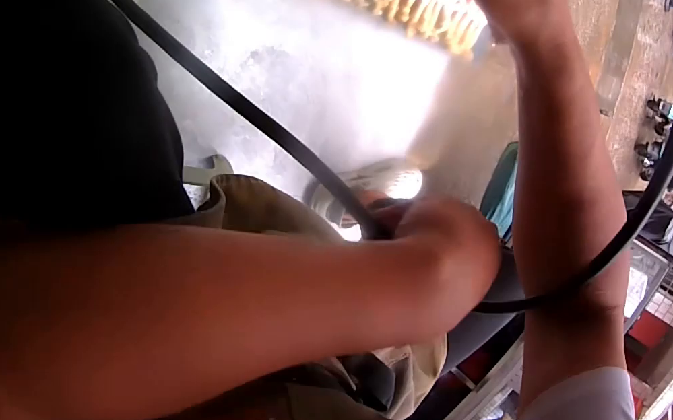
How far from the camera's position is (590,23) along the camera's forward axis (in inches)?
97.14

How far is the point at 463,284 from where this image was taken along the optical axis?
0.22 m

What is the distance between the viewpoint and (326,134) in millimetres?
814

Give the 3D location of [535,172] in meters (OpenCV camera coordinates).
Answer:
(0.136, -0.020, 0.261)

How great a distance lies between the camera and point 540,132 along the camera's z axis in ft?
0.80

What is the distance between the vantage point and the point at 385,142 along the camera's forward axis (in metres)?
0.91

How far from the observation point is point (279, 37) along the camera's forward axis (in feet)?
2.15

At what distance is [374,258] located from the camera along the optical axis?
19.5 centimetres

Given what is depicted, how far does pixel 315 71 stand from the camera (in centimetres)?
72.4

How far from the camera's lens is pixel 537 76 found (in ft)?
0.71
